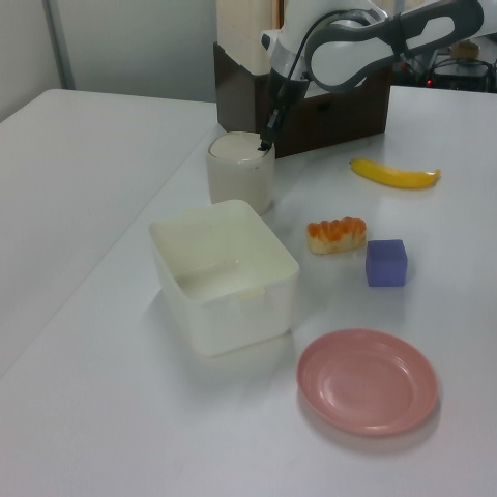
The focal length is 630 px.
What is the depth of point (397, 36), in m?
0.893
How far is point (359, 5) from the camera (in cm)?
99.1
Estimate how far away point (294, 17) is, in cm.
102.4
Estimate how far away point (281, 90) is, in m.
1.123
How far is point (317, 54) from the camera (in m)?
0.950
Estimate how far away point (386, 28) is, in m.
0.895
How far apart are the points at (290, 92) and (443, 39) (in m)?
0.306
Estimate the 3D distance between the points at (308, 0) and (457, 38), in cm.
24.7
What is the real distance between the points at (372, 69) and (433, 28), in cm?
10.2
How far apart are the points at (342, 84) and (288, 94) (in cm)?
17.6
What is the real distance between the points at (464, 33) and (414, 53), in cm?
6.9
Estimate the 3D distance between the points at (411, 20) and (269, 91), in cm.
31.8
